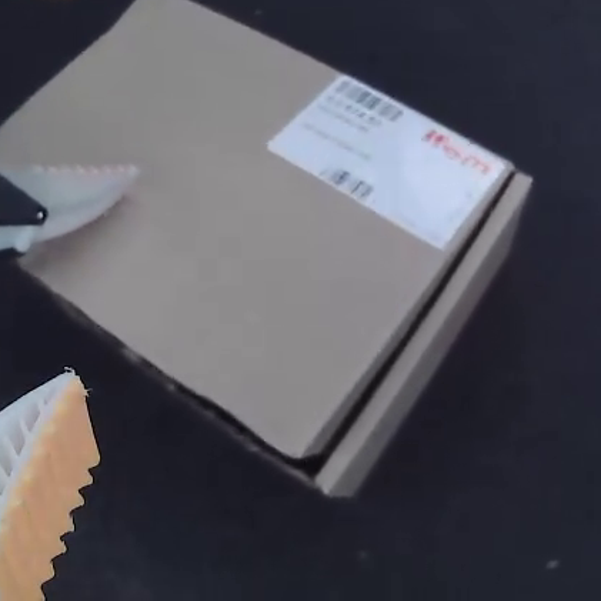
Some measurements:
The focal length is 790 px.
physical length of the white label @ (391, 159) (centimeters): 7
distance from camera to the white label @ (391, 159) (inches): 10
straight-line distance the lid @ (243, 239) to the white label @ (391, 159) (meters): 0.06
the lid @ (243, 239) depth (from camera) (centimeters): 26
